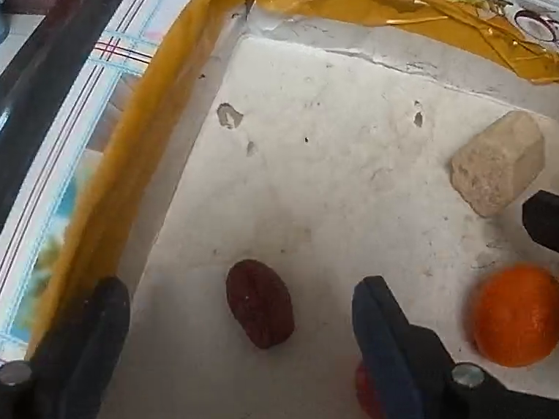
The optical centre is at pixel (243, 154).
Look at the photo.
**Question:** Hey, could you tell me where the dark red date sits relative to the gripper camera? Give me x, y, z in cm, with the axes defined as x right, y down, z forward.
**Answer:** (0.6, 4.1, 13.5)

